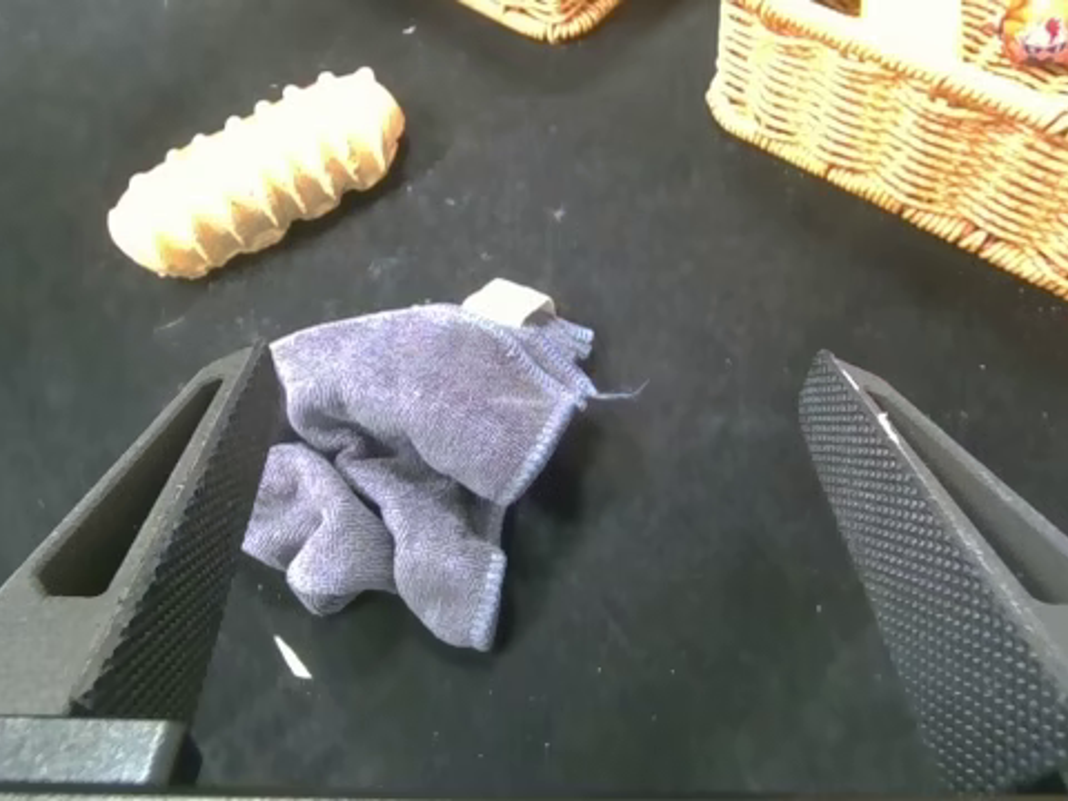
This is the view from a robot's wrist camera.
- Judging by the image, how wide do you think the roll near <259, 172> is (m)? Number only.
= 0.060
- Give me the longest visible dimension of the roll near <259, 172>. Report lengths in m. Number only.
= 0.145
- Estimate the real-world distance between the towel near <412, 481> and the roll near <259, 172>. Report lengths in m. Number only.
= 0.172
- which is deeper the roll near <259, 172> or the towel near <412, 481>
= roll
